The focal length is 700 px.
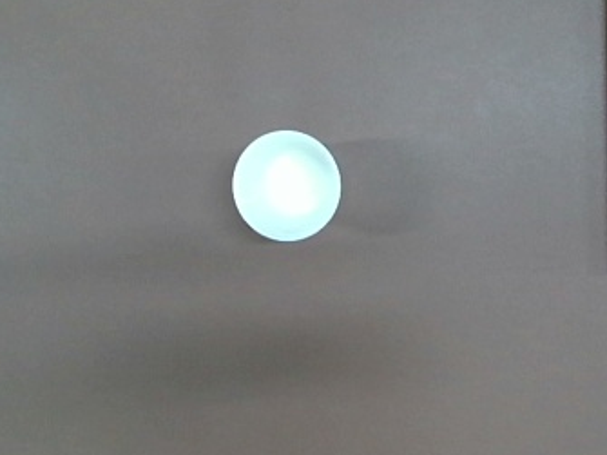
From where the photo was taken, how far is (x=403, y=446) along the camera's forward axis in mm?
584

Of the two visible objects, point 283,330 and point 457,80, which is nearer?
point 457,80

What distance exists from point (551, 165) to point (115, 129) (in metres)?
0.355

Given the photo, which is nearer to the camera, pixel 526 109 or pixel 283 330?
pixel 526 109

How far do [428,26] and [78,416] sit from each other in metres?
0.438

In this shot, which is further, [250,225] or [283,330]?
[283,330]

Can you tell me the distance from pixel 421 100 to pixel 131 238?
0.263m

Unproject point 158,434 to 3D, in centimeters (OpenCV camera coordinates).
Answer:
(-12.3, 17.7, 61.3)

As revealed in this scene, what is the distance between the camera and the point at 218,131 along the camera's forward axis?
580mm

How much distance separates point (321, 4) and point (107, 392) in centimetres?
36.9

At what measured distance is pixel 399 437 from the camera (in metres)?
0.584

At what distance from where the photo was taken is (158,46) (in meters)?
0.580

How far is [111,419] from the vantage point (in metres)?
0.617

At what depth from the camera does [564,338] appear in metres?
0.556

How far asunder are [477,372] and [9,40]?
468mm

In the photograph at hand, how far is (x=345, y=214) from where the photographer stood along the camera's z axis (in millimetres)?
573

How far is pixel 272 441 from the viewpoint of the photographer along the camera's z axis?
59.9 cm

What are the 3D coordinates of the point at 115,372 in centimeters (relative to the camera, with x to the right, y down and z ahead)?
(-15.8, 12.3, 61.2)

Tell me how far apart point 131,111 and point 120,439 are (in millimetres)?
278

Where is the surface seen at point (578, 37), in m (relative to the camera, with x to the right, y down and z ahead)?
(0.216, -0.150, 0.532)

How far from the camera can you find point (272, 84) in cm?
57.0
